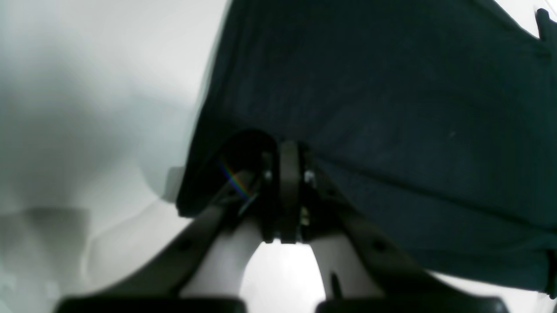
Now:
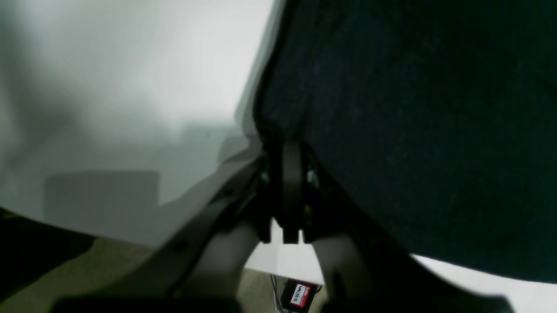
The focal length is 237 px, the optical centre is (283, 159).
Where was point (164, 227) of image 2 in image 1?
out of view
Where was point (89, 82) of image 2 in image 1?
out of view
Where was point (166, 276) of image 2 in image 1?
on the gripper
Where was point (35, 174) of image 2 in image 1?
out of view
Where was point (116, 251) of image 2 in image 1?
out of view
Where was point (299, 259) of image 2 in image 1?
out of view
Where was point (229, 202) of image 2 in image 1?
on the gripper
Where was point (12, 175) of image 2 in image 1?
out of view
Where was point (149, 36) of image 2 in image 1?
out of view
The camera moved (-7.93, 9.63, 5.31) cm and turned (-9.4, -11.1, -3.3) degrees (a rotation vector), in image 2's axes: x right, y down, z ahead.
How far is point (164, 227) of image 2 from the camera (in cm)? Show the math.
Match in image 1: out of view, so can't triangulate
Depth by eye ≈ 12.4 cm
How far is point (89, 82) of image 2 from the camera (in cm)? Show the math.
Match in image 1: out of view, so can't triangulate
Depth by eye ≈ 11.6 cm
